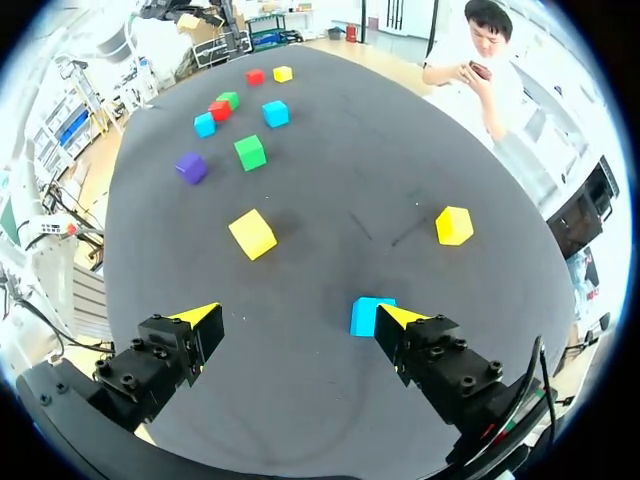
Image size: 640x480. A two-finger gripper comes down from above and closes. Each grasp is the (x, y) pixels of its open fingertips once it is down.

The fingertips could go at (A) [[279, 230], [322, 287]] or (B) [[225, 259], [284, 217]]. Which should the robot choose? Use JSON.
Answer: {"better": "B", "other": "finger_hits_object"}

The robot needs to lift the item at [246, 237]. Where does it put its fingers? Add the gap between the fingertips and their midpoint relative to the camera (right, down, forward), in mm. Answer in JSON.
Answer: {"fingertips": [[234, 254], [277, 224]], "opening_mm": 52, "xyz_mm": [-49, 7, 203]}

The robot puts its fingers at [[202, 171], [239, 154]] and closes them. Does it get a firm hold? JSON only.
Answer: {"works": false, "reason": "finger_hits_object"}

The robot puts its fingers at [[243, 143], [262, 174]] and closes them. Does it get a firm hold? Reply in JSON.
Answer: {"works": true}

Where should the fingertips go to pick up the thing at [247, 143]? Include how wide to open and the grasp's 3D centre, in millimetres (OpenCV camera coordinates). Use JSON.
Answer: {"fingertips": [[233, 165], [270, 150]], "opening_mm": 51, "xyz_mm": [-70, -98, 258]}

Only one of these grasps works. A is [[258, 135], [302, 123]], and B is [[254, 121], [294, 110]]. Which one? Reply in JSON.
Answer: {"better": "B", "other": "misses"}

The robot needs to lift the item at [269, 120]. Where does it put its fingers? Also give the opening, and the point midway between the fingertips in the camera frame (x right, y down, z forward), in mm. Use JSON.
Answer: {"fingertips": [[260, 123], [291, 112]], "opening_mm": 54, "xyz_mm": [-47, -183, 299]}

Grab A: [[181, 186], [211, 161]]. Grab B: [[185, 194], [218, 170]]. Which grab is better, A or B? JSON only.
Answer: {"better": "A", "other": "slips"}

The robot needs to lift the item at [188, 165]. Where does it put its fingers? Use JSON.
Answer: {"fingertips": [[179, 183], [210, 160]]}

